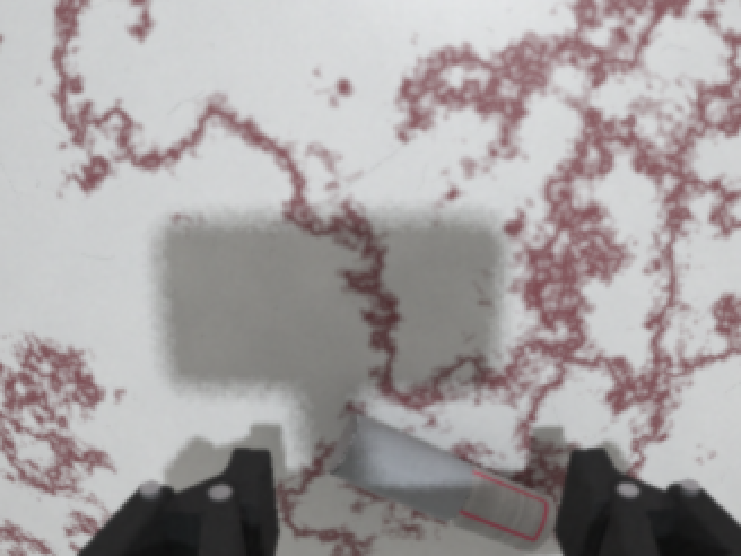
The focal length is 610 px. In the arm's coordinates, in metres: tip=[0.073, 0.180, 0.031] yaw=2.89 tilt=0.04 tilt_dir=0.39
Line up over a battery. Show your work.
Battery: pixel (441, 484)
Spot straight below the gripper: (418, 418)
Offset right in the image ≈ 0.006 m
Offset up in the image ≈ -0.010 m
Image right, in the arm's axes = (cos(yaw), sin(yaw)) = (cos(2.89), sin(2.89)) = (-0.969, 0.249)
Image up, in the arm's axes = (-sin(yaw), cos(yaw)) = (-0.249, -0.969)
Move = offset right × image right + offset up × image up = 0.006 × (-0.969, 0.249) + (-0.010) × (-0.249, -0.969) = (-0.003, 0.011) m
Goal = tip + move = (0.073, 0.180) + (-0.003, 0.011) = (0.070, 0.191) m
Length of the move = √((-0.003)² + 0.011²) = 0.011 m
Lined up already (within 0.02 m)? 0.011 < 0.02, so yes
